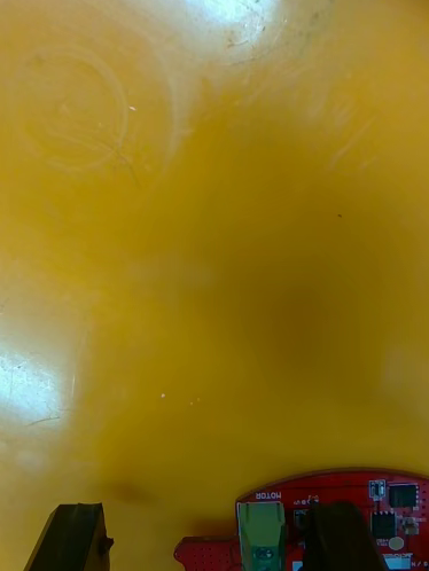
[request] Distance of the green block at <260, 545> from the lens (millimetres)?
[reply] 92
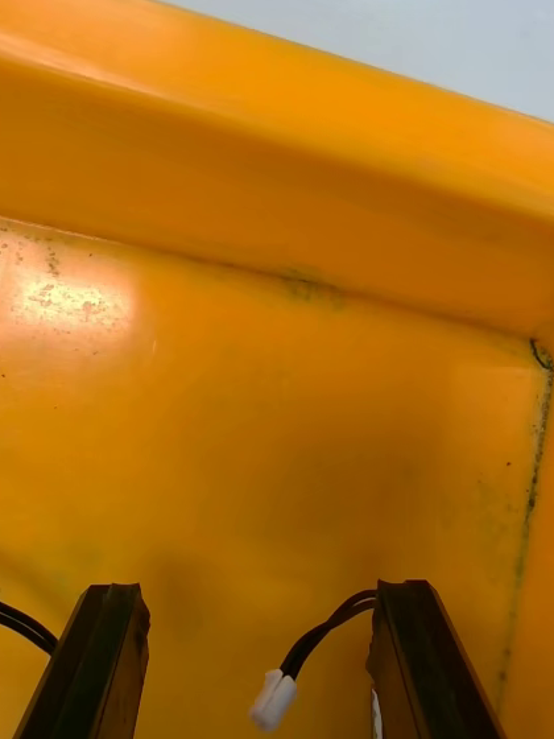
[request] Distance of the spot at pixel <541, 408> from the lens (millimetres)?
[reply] 154
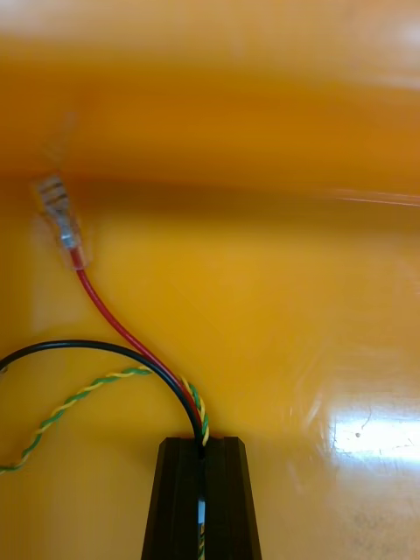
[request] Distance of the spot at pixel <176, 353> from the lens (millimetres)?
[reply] 93
